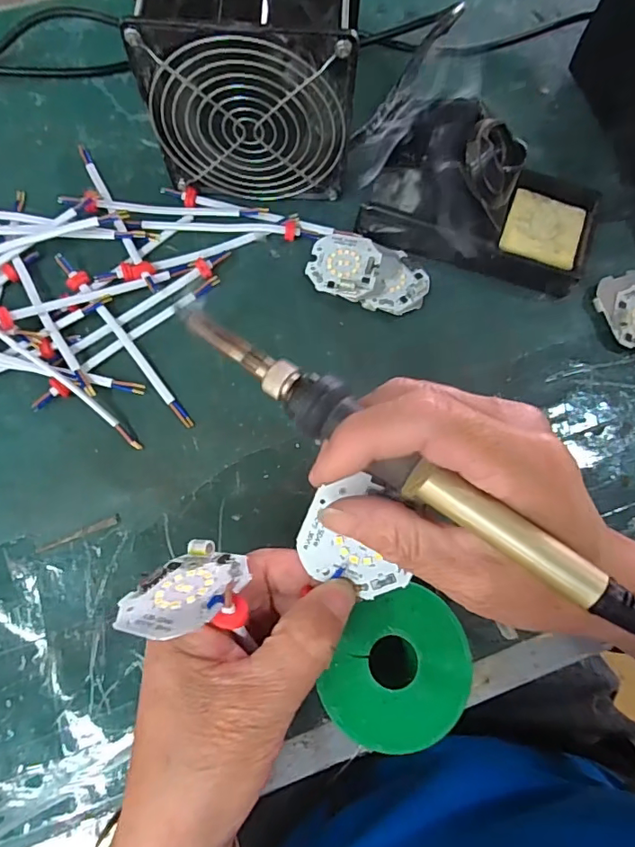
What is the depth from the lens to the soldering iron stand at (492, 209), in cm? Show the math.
Opposite edges: (367, 187), (587, 253)
Actual size across the view ≈ 14.6 cm
Apparent size = sqrt((587 - 367)^2 + (253 - 187)^2) = 230 px
Focal length ≈ 500 px
Depth = focal length * actual size / apparent size = 500 * 14.6 / 230 = 31.7 cm
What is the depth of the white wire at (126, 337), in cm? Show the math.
Opposite edges: (59, 255), (193, 427)
Actual size across the view ≈ 13.8 cm
Apparent size = sqrt((193 - 59)^2 + (427 - 255)^2) = 218 px
Depth = focal length * actual size / apparent size = 500 * 13.8 / 218 = 31.7 cm
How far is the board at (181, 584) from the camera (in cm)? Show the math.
Opposite edges: (135, 636), (237, 554)
Actual size across the view ≈ 5.0 cm
Apparent size = sqrt((237 - 135)^2 + (636 - 554)^2) = 131 px
Depth = focal length * actual size / apparent size = 500 * 5.0 / 131 = 19.1 cm
